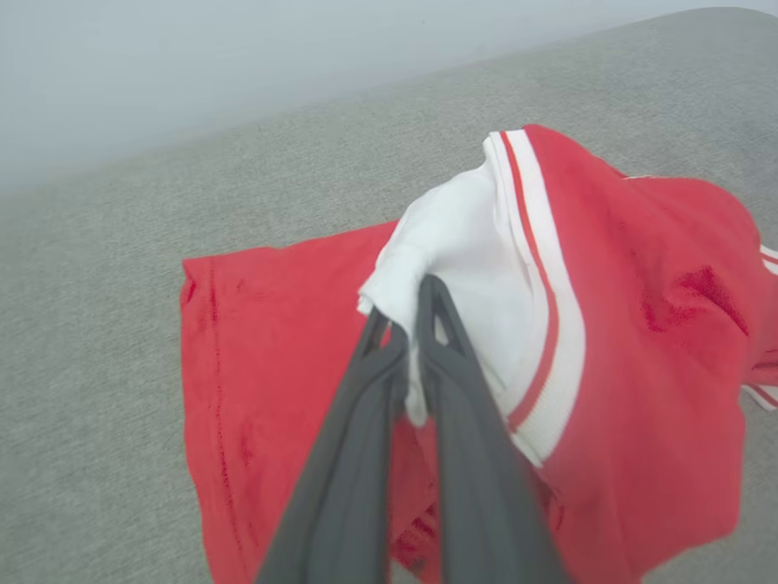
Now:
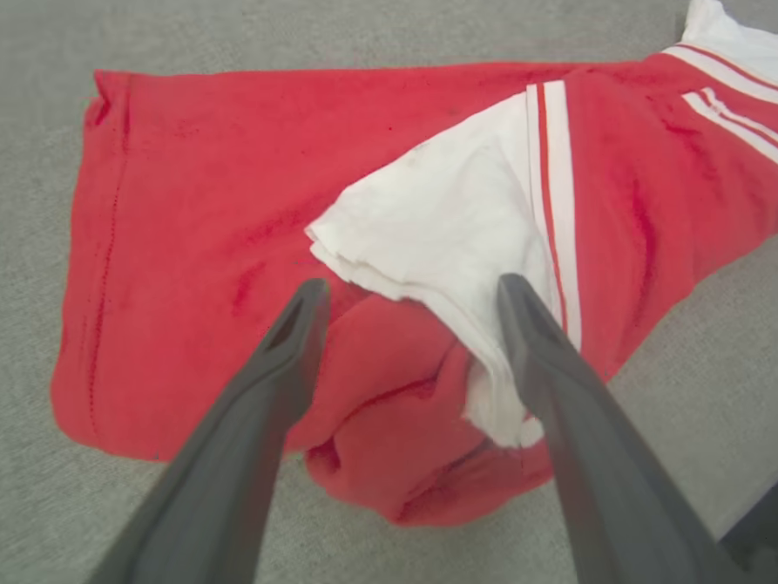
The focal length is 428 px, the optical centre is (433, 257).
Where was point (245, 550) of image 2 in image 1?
on the gripper
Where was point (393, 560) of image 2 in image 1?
out of view
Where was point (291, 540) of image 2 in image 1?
out of view
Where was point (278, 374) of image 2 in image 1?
on the gripper
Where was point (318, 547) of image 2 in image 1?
out of view
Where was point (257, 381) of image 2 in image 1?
on the gripper
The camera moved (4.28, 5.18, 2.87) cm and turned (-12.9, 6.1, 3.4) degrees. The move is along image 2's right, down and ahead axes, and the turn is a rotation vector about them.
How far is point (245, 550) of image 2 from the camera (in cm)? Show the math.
Match in image 1: it moves with the camera, so can't triangulate
Depth ≈ 6.1 cm
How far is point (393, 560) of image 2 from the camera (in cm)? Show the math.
Match in image 1: out of view, so can't triangulate
Depth ≈ 15.7 cm
